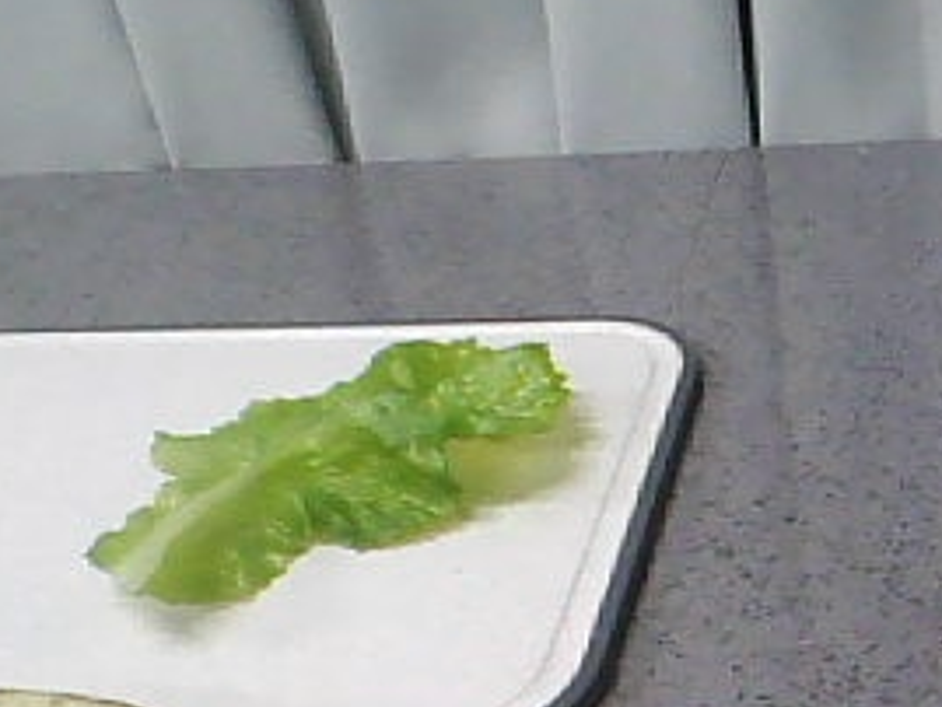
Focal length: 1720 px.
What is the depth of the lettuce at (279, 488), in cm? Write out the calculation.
Actual span ≈ 15.0 cm
Opposite edges: (93, 559), (565, 381)
Span in the image = √((565 - 93)² + (559 - 381)²) = 504 px
Distance from the camera = focal length × actual span / span in the image = 1720 × 15.0 / 504 = 51.2 cm
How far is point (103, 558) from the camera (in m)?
0.477
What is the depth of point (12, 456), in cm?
58.2
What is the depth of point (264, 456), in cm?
52.7
